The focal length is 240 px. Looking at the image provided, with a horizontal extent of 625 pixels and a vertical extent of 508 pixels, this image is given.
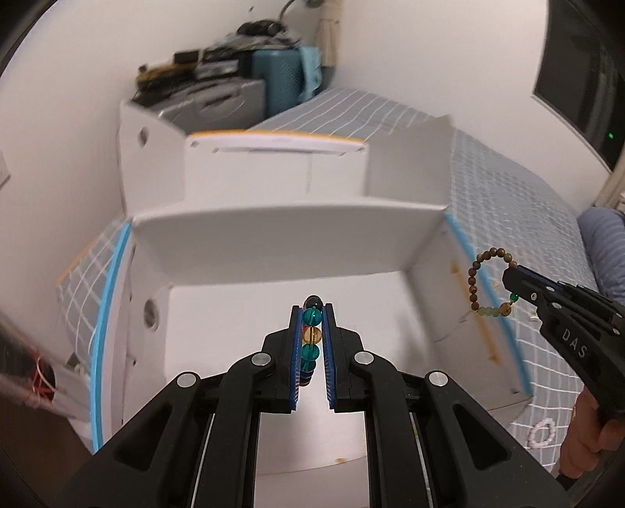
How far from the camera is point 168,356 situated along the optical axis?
21.7cm

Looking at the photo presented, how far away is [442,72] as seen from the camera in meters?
0.724

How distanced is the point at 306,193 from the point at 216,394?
1.315 ft

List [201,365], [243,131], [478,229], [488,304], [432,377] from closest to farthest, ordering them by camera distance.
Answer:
[432,377] → [488,304] → [201,365] → [243,131] → [478,229]

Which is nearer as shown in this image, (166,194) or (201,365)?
(201,365)

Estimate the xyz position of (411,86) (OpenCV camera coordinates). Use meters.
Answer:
(0.472, -0.803, 0.849)

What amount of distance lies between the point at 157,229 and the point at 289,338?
176 mm

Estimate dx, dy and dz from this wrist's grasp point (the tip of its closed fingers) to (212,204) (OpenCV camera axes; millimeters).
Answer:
(-85, -81, 64)

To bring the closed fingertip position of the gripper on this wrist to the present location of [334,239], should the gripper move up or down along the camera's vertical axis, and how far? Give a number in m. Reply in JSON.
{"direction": "up", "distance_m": 0.053}

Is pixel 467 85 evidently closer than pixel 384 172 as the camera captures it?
No

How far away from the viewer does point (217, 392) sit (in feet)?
0.210

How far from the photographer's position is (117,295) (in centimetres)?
14.1

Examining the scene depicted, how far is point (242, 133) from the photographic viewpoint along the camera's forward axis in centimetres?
37.3

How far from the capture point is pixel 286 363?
77 millimetres

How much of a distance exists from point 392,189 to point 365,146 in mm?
135

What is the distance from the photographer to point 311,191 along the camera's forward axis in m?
0.432

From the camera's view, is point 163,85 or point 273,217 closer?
point 273,217

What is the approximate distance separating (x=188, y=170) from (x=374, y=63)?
1.047 meters

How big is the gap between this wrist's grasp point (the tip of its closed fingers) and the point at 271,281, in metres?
0.170

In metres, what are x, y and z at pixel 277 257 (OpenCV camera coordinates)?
(-0.036, 0.000, 0.259)

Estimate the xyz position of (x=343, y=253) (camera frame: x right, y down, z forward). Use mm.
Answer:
(38, -4, 275)

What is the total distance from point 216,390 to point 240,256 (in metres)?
0.192

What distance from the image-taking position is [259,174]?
401 mm

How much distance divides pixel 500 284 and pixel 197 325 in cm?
50.5

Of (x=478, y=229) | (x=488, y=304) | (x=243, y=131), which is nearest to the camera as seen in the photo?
(x=488, y=304)

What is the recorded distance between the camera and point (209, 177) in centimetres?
37.9

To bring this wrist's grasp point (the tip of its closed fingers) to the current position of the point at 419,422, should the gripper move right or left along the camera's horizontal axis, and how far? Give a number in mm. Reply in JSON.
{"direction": "right", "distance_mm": 34}
